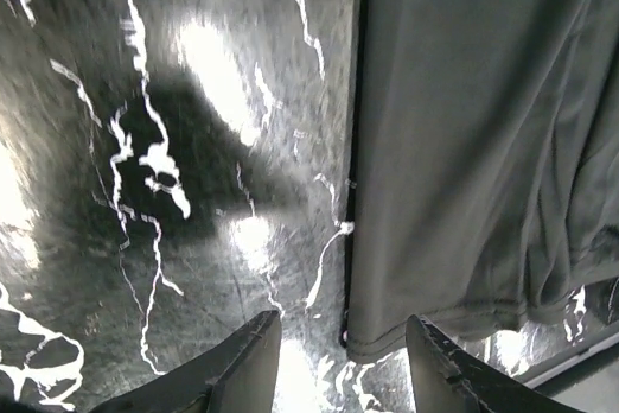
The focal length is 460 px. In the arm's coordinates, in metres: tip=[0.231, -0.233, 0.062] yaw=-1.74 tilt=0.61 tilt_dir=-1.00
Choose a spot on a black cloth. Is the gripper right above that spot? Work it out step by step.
Black cloth: at (541, 131)
Spot straight below the gripper: (285, 259)
Gap right in the picture ≈ 0.129 m
Gap up in the picture ≈ 0.044 m
Picture right, in the arm's axes = (cos(yaw), sin(yaw)) = (cos(-1.74), sin(-1.74)) = (-0.168, -0.986)
Picture up, in the arm's axes = (-sin(yaw), cos(yaw)) = (0.986, -0.168)
Move = gap right · picture right + gap up · picture up = 0.129 · (-0.168, -0.986) + 0.044 · (0.986, -0.168) = (0.022, -0.135) m
Target = tip + move = (0.231, -0.233) + (0.022, -0.135) = (0.253, -0.368) m
Length of the move = √(0.022² + (-0.135)²) = 0.137 m
Lined up (within 0.02 m)? 0.137 ≥ 0.02, so no
